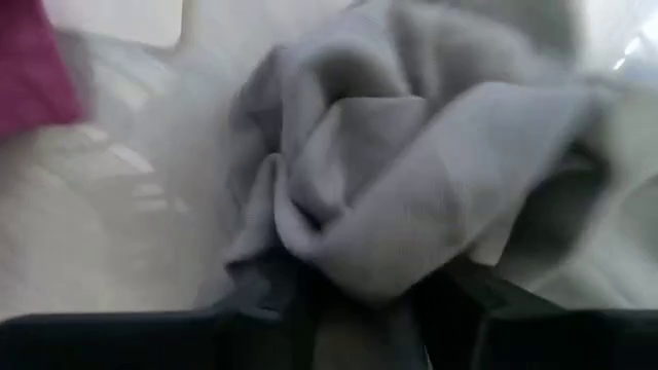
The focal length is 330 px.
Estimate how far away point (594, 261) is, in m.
0.13
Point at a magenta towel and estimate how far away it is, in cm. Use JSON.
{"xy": [39, 103], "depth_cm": 8.3}
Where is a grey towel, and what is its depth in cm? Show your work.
Pixel: (407, 119)
Opposite edges: (237, 101), (527, 192)
Apparent size = √((527 − 237)² + (192 − 101)²) = 304 px
Physical size ≈ 8.3 cm
Depth = focal length × physical size / apparent size = 330 × 8.3 / 304 = 9.0 cm
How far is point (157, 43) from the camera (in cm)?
9.1
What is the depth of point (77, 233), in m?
0.10
